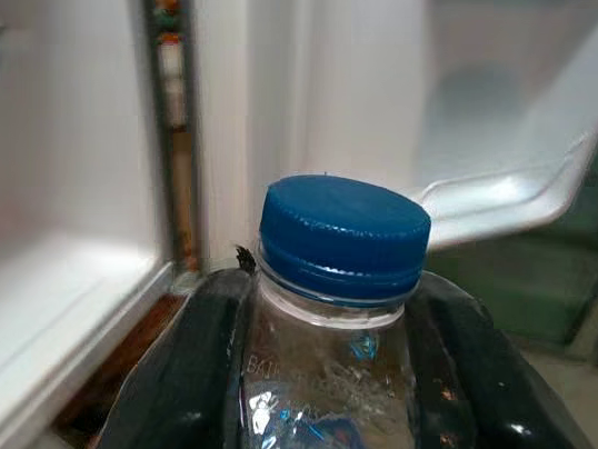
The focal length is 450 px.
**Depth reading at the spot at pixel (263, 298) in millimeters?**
Roughly 75 mm from the viewpoint.

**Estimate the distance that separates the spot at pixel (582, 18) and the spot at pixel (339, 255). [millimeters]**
Close to 413 mm.

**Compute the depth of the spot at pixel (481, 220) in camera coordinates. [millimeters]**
Close to 399 mm.

